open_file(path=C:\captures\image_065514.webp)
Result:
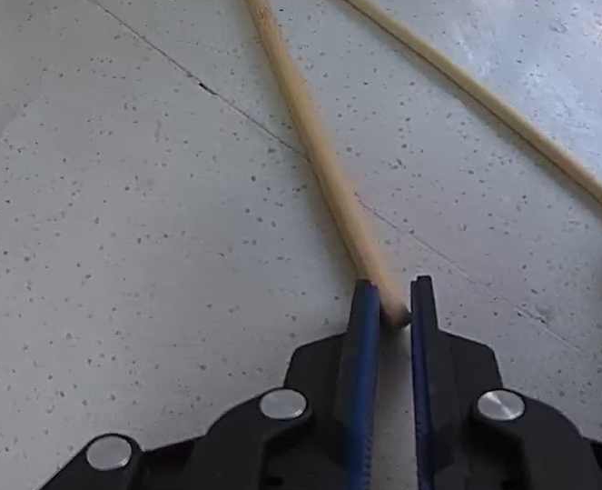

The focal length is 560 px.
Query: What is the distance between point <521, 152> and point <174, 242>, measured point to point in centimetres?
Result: approx. 10.1 centimetres
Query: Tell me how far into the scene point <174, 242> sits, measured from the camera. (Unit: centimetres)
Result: approx. 14.2 centimetres
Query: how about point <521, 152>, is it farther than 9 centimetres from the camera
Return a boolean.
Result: true
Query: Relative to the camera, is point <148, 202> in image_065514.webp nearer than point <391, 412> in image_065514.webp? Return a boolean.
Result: false
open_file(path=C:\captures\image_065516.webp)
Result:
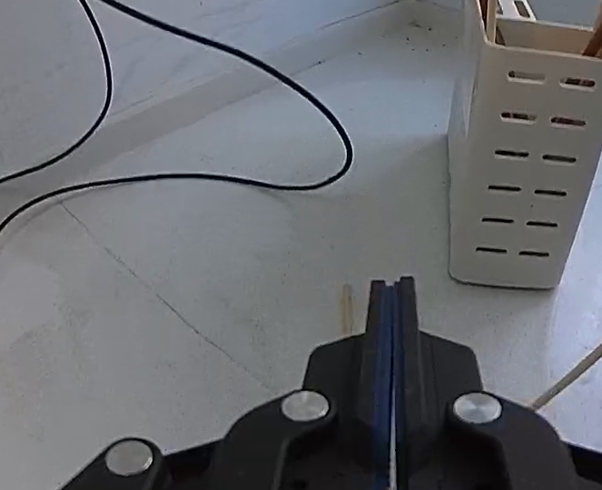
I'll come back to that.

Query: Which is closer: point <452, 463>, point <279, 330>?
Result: point <452, 463>
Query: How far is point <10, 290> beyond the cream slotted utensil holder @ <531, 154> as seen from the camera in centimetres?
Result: approx. 8.4 centimetres
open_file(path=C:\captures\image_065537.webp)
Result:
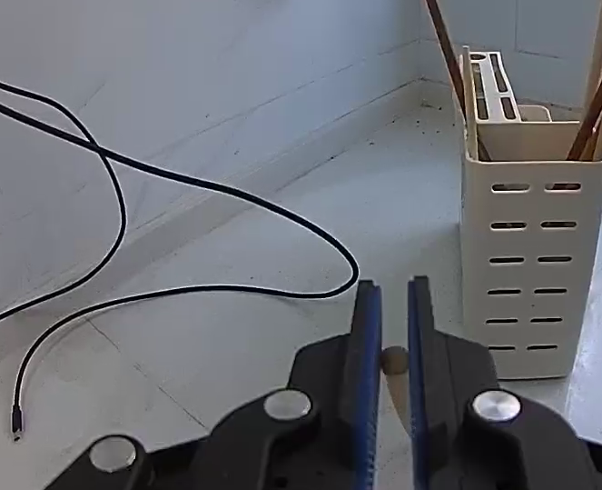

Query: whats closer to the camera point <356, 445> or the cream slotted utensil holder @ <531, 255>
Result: point <356, 445>
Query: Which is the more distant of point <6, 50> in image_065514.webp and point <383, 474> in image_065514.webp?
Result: point <6, 50> in image_065514.webp
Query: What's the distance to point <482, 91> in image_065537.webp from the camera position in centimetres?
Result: approx. 36.1 centimetres
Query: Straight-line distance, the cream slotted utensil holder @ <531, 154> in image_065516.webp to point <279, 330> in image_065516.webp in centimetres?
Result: approx. 18.3 centimetres
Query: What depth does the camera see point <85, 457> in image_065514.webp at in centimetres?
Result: approx. 7.4 centimetres
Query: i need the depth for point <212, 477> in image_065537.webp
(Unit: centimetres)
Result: approx. 7.2 centimetres
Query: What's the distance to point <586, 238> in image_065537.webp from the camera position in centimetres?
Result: approx. 28.0 centimetres
